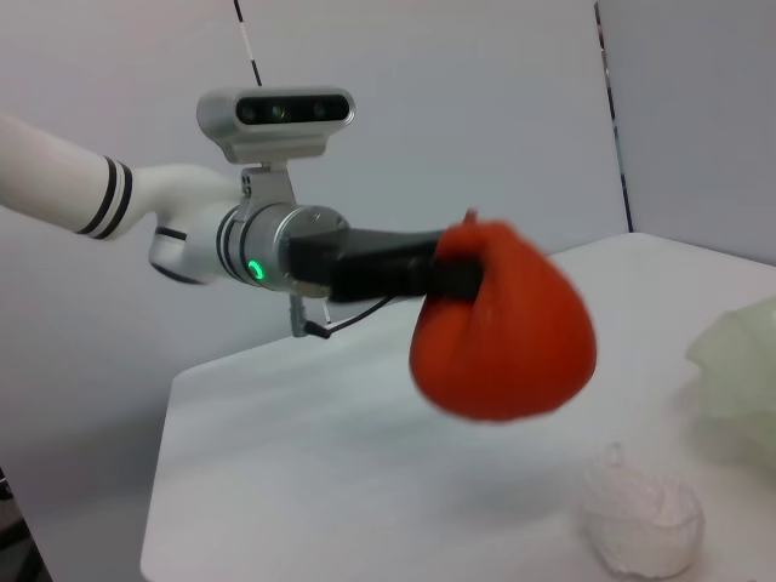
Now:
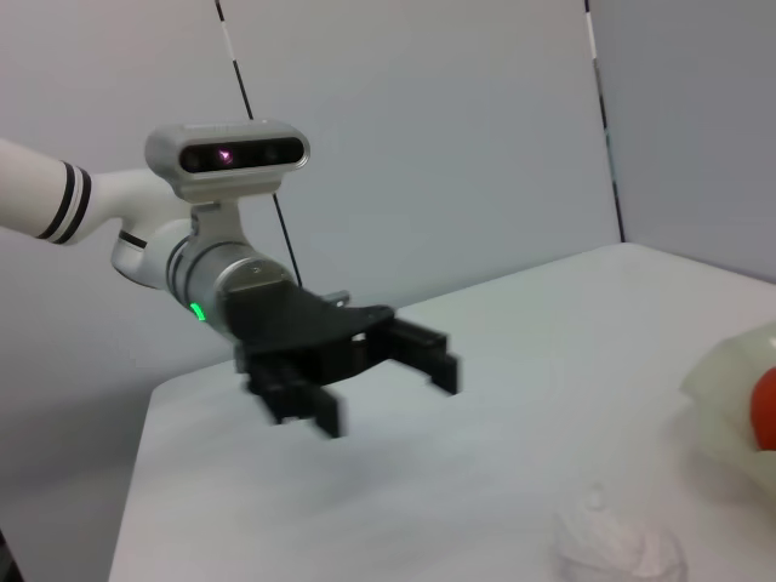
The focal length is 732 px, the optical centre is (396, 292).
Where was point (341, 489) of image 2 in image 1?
[369, 460]
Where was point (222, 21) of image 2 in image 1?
[241, 21]
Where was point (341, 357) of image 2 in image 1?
moved
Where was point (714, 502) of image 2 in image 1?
[728, 460]
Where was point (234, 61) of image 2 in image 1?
[252, 60]
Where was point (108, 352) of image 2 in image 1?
[133, 343]
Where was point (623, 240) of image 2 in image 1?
[631, 230]
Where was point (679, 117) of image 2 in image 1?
[685, 106]
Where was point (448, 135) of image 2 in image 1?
[459, 129]
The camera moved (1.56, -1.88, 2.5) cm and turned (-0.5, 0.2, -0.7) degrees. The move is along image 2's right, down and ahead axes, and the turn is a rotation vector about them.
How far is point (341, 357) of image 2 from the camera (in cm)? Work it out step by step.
Same point in image 1: it moved, so can't triangulate
Estimated depth: about 38.3 cm
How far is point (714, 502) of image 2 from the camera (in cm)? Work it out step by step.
Same point in image 1: (728, 460)
Lens distortion: small
Without the rotation = (728, 460) rotated by (0.5, -0.2, 0.7) degrees = (722, 457)
Disparity in y = 457 - 502 = -45 px
Pixels from centre = 457 - 292 = 165 px
Depth = (focal length * move down - pixels from centre * move ahead) / disparity = (732 * (-1.88) - 165 * 2.5) / (-45) = (-1376.16 - 412.5) / (-45) = -1788.66 / (-45) = 39.7 cm
